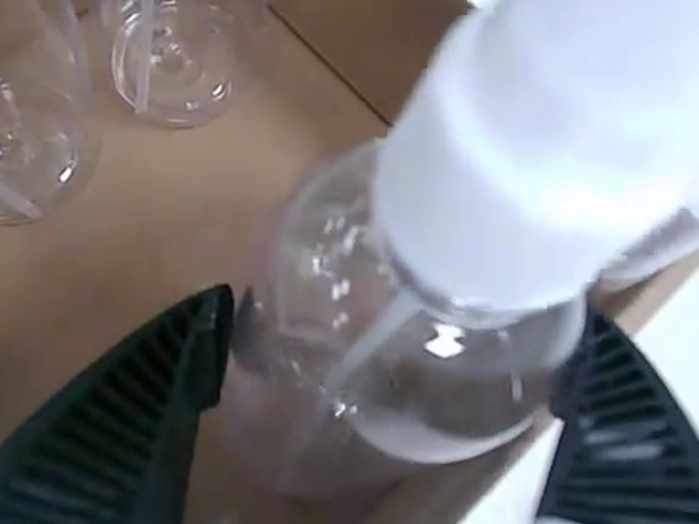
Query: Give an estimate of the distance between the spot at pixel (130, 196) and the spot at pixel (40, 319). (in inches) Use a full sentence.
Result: A string stretched from the spot at pixel (130, 196) to the spot at pixel (40, 319) would measure 1.6 inches.
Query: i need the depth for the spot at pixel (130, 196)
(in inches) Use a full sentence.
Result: From the lens, the spot at pixel (130, 196) is about 7.8 inches away.
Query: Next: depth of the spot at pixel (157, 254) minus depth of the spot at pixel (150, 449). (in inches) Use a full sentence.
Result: Measured from the camera, the spot at pixel (157, 254) sits behind the spot at pixel (150, 449) by 3.8 inches.
